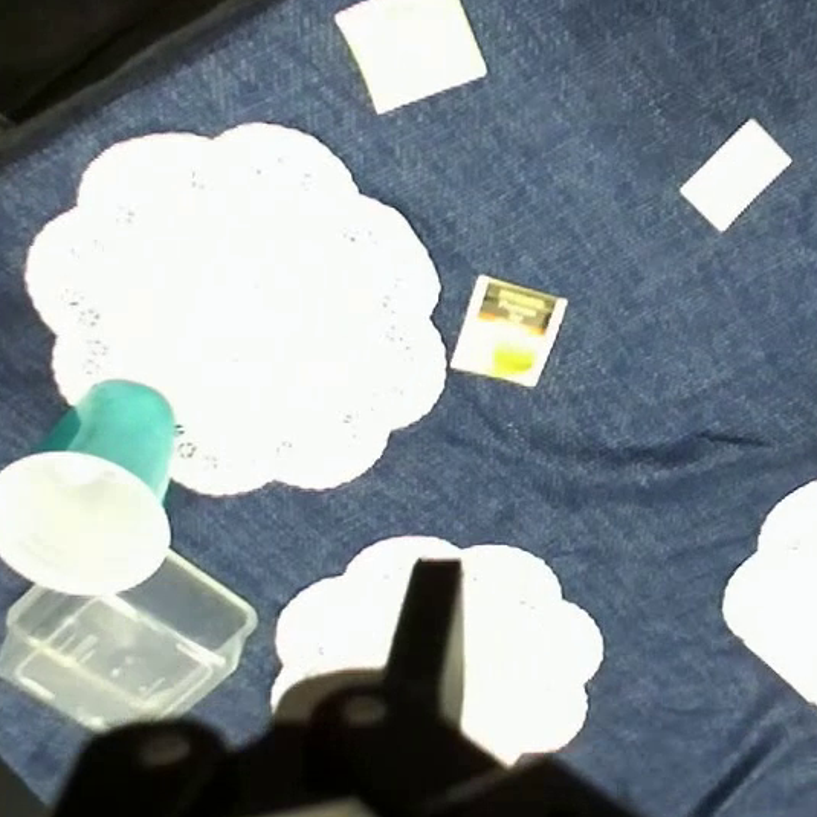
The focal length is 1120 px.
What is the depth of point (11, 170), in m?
0.631
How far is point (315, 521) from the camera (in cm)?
77.9
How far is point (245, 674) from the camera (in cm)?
83.8
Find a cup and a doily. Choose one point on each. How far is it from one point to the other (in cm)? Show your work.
Cup: at (72, 504), depth: about 64.4 cm
Doily: at (234, 286), depth: about 68.2 cm
Offset in the image plane: about 15.6 cm
Depth offset = 68.2 - 64.4 = 3.8 cm
Total distance = sqrt(offset in the image plane^2 + depth offset^2) = sqrt(15.6^2 + 3.8^2) = 16.1 cm
